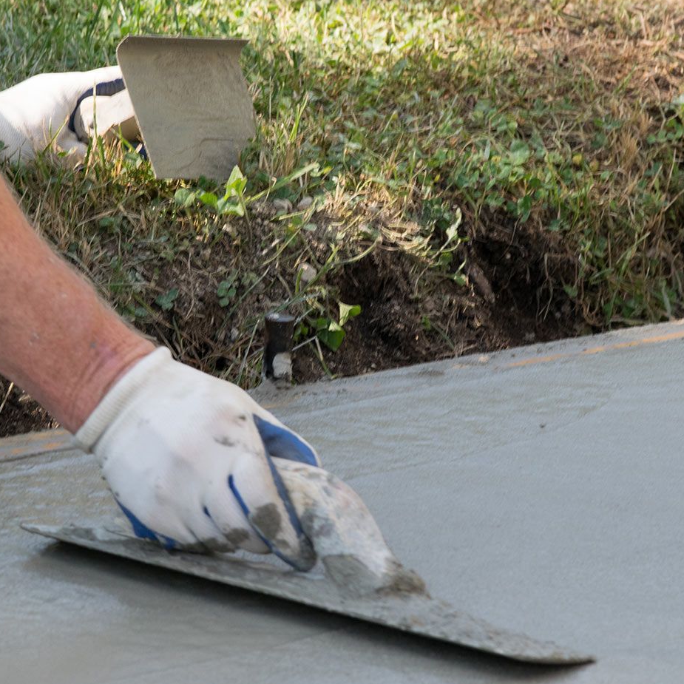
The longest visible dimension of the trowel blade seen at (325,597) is 0.334 m.
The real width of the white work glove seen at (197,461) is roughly 0.104 m.
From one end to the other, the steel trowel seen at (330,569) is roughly 0.342 m.
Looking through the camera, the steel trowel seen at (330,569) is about 1.141 m away.
